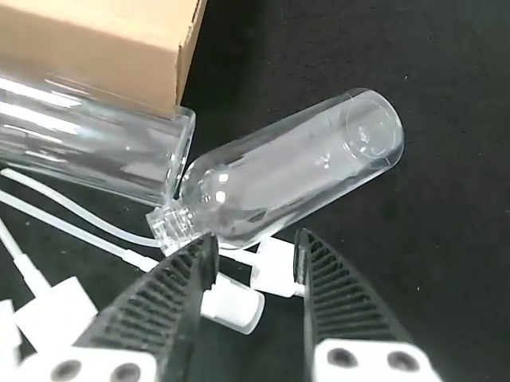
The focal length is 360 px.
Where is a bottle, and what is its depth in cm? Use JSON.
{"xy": [260, 182], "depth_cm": 14.0}
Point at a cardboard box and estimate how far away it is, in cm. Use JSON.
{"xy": [126, 49], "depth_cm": 13.2}
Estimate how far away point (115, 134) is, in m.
0.133
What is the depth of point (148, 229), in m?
0.159
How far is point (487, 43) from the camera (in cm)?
22.5
